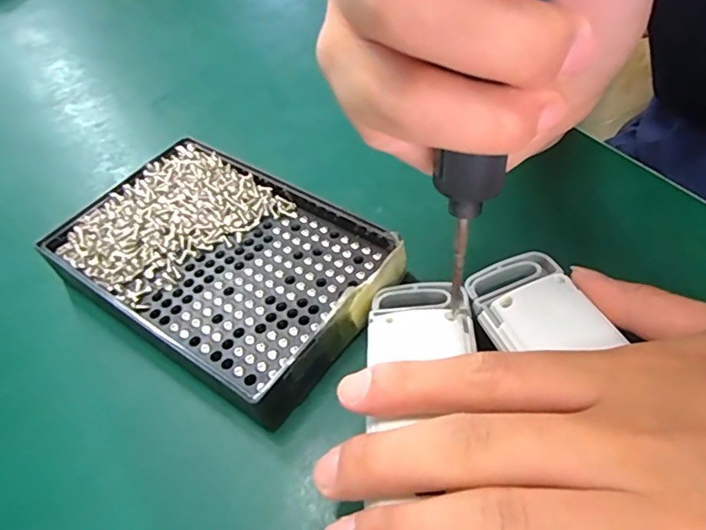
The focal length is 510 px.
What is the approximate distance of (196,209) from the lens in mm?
244

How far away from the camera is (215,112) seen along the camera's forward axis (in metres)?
0.329

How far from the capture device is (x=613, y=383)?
13.0 centimetres

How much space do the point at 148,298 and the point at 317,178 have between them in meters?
0.107

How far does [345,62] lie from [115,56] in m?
0.326

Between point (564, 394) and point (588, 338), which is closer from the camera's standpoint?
point (564, 394)

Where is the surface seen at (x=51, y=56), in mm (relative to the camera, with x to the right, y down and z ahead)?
(-220, -153, 396)

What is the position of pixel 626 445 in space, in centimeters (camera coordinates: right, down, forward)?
(6.4, 4.2, 11.4)

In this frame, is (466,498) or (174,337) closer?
(466,498)

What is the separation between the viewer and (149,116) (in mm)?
332

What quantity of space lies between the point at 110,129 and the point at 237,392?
0.218m

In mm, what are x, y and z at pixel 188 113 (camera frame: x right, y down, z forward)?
(-102, -95, 329)

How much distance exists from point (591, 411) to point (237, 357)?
128mm

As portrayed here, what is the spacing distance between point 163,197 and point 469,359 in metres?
0.168

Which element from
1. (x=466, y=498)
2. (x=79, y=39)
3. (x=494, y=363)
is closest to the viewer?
(x=466, y=498)

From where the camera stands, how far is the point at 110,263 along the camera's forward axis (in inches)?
9.20

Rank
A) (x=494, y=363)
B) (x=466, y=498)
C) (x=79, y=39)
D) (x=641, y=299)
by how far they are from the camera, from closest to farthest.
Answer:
(x=466, y=498) → (x=494, y=363) → (x=641, y=299) → (x=79, y=39)

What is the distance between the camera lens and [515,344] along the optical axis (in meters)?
0.177

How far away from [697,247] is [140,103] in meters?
0.332

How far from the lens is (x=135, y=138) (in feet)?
1.049

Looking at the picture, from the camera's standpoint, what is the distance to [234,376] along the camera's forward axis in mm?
194

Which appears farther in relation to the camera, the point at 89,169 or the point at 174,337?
the point at 89,169

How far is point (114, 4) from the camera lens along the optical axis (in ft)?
1.477
